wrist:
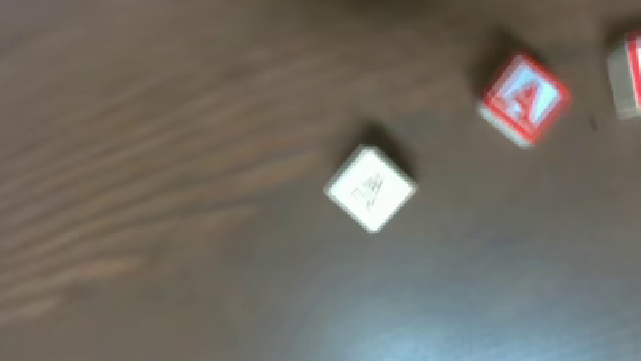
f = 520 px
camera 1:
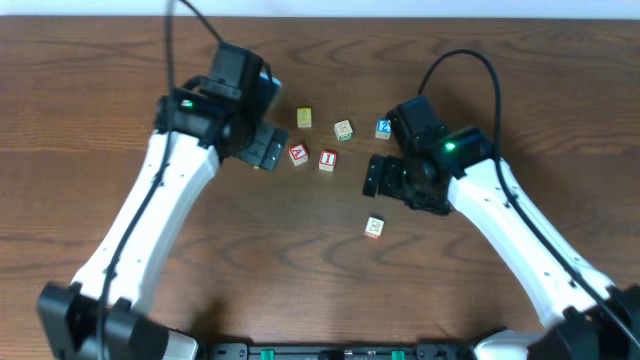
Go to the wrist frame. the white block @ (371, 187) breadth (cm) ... 3.4
